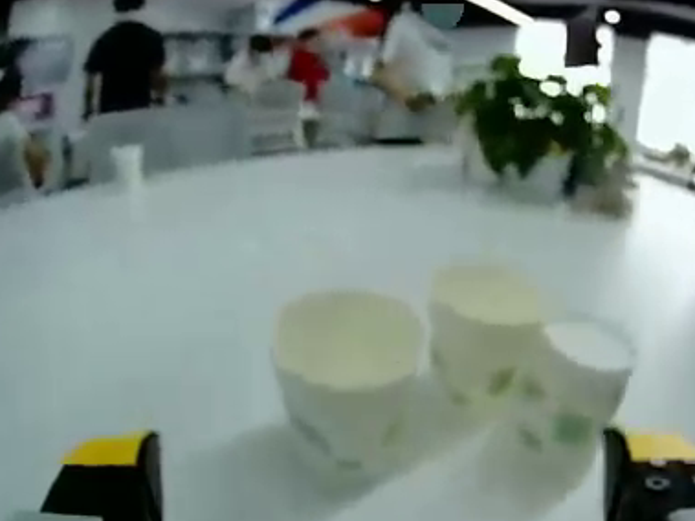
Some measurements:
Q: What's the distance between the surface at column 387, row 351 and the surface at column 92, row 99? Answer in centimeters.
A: 240.4
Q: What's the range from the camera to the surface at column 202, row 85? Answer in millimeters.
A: 4272
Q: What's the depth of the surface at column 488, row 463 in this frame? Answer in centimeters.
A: 18.9
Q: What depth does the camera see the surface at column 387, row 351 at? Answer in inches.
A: 6.2
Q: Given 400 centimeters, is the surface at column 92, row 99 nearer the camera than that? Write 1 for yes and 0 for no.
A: 1
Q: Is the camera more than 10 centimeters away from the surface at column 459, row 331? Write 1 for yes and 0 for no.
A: 1
